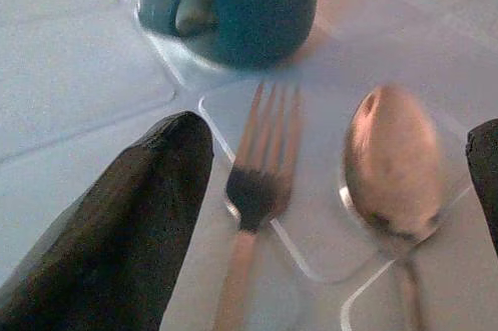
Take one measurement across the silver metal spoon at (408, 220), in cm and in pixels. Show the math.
Actual size ~ 2.7 cm
Edge pixels: (358, 217), (438, 222)
Apparent size = sqrt((438 - 358)**2 + (222 - 217)**2) = 80 px
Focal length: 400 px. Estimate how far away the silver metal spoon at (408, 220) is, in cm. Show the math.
Depth = focal length * actual size / apparent size = 400 * 2.7 / 80 = 13.5 cm
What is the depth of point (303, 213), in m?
0.134
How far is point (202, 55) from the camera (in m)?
0.188
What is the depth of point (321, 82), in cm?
20.0
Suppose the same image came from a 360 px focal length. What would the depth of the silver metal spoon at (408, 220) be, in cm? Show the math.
Depth = focal length * actual size / apparent size = 360 * 2.7 / 80 = 12.2 cm
